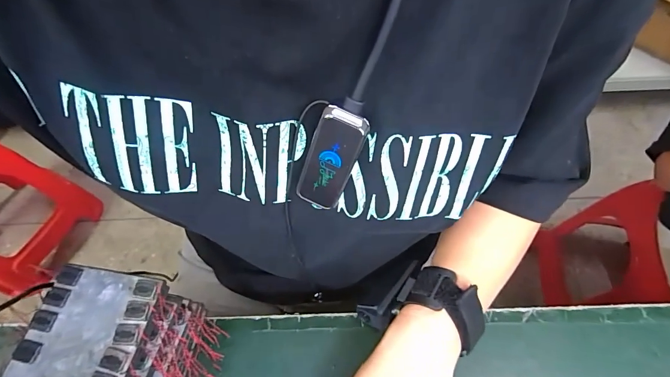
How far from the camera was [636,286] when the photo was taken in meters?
0.679

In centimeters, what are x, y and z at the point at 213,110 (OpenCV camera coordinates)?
(-6.6, -4.2, 19.2)

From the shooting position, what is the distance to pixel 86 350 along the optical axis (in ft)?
0.777

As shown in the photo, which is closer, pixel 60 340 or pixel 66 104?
pixel 66 104

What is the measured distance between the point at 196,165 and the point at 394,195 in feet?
0.406

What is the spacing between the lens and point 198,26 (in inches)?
6.23

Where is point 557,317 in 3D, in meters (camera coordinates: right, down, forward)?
(0.198, 0.115, 0.315)

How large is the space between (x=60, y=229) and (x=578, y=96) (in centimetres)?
131.1

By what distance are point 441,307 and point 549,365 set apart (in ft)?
0.570

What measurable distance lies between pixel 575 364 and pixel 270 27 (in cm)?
36.6

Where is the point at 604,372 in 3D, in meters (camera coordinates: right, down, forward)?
(0.223, 0.152, 0.293)

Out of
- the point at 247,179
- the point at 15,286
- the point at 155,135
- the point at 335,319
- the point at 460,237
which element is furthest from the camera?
the point at 15,286

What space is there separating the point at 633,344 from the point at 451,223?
20.9 cm

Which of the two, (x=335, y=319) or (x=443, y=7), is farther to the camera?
(x=335, y=319)

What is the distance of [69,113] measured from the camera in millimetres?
186

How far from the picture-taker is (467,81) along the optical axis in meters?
0.190

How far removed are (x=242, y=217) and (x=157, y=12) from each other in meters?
0.134

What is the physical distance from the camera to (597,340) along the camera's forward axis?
30.6 cm

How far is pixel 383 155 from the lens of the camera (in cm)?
20.5

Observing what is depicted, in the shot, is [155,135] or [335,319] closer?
[155,135]

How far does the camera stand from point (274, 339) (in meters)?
0.316

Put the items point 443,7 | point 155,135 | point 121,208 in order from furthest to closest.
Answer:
point 121,208
point 155,135
point 443,7

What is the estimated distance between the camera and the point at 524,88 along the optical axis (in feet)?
0.641
